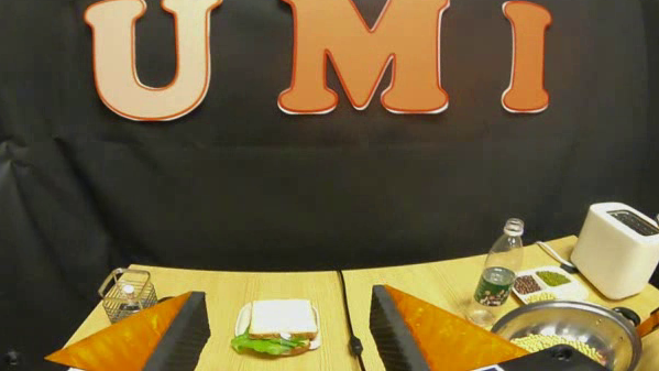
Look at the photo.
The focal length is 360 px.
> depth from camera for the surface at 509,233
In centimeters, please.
about 50.1 cm
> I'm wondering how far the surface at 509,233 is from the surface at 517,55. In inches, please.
about 15.9 in
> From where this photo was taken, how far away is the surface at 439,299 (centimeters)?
about 61.9 cm
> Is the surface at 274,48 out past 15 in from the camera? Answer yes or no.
yes
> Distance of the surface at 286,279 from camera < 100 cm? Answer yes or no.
yes
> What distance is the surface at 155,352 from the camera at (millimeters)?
about 91 mm
